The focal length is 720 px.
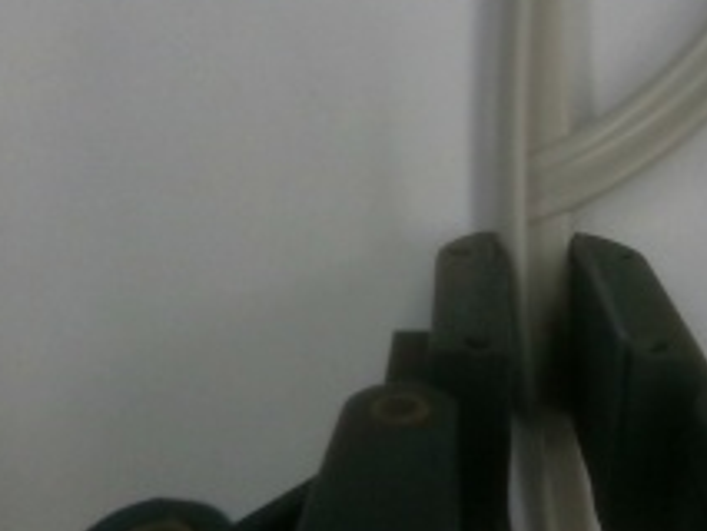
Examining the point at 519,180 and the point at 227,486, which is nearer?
the point at 519,180

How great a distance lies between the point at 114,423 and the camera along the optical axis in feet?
0.38

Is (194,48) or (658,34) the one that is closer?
(658,34)

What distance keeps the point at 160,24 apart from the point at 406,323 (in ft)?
0.19

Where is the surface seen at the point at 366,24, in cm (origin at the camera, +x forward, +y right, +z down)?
(11.0, 0.2, -3.7)

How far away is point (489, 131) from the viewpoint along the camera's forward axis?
0.09 meters

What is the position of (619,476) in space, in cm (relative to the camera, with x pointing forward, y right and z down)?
(7.0, 2.7, 2.1)

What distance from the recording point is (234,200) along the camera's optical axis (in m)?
0.11

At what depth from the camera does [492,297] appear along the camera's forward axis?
7.9cm

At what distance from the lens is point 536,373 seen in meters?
0.09

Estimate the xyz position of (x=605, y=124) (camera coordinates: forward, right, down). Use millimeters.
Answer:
(85, 31, -17)

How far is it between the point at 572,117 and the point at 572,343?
0.03 m

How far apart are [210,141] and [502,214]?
0.05 m

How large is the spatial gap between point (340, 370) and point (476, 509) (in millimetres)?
42

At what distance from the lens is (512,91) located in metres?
0.09

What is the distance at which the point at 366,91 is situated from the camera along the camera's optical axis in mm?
110

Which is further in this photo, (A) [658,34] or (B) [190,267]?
(B) [190,267]

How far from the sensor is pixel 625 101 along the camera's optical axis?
0.09 metres

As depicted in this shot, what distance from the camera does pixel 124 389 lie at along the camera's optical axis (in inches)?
4.51

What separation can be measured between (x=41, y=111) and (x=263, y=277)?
42mm

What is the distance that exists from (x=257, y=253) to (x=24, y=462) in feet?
0.15
